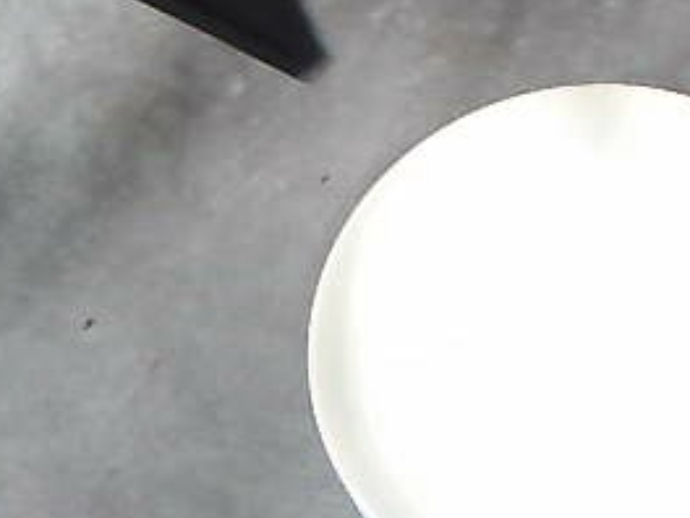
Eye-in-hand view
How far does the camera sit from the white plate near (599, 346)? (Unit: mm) approx. 440 millimetres
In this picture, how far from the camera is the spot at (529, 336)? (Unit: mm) approx. 449 millimetres
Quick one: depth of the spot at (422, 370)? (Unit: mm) approx. 453 millimetres
